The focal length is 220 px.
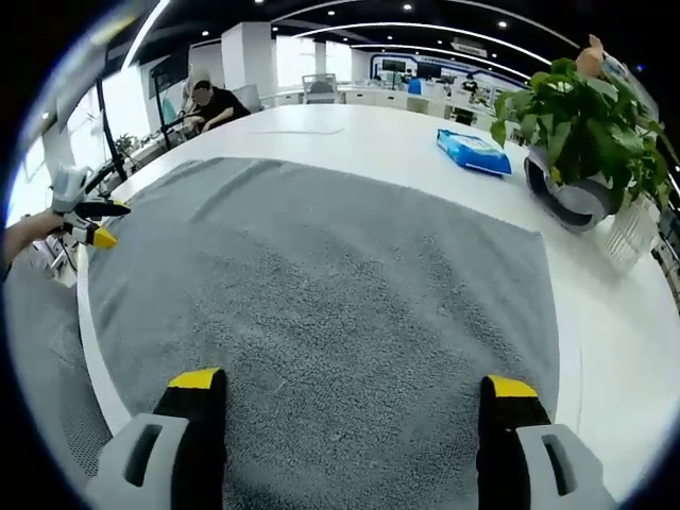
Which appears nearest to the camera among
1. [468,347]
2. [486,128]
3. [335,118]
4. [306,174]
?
[468,347]

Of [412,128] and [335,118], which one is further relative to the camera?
[335,118]

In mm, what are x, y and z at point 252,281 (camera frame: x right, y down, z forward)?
(-71, 7, 152)

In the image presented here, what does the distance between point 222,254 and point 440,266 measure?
171 mm

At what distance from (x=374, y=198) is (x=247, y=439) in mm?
226

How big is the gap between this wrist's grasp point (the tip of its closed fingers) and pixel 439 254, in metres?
0.080

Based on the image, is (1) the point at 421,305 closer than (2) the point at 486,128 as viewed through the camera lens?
Yes

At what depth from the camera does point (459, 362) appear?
87 millimetres

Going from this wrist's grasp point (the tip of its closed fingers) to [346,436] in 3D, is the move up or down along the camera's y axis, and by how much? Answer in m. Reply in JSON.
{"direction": "down", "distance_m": 0.021}

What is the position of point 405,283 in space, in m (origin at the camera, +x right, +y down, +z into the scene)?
(0.030, 0.007, 0.117)

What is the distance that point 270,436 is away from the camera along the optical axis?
0.066 m

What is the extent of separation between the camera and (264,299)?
14.1 cm

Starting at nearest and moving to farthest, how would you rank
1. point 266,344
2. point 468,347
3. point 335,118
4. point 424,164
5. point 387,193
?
point 468,347
point 266,344
point 387,193
point 424,164
point 335,118

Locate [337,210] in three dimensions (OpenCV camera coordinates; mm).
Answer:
(-12, -57, 207)

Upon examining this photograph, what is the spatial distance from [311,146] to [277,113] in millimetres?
668

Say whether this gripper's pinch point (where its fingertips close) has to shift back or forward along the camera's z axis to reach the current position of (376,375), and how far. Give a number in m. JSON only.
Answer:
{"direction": "back", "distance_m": 0.040}

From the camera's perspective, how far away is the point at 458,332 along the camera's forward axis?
0.320 feet

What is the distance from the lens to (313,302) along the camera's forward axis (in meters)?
0.111

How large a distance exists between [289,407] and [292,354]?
1.30 inches

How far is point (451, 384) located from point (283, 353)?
8.5 centimetres

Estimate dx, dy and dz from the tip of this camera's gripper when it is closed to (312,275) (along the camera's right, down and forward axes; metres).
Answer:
(-0.033, -0.052, 0.005)

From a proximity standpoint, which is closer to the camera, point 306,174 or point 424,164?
point 306,174

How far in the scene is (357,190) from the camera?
0.236m

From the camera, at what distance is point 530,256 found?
0.444 feet

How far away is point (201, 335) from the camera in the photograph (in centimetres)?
12.1

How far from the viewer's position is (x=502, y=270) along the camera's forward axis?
0.124 meters
